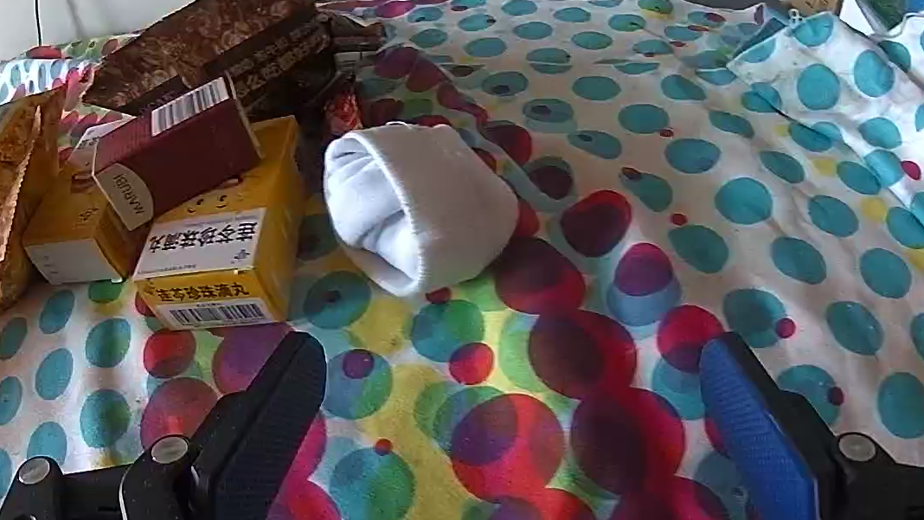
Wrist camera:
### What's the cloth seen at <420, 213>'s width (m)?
0.055 meters

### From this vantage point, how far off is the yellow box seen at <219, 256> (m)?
0.151 meters

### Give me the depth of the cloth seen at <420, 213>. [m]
0.152 meters

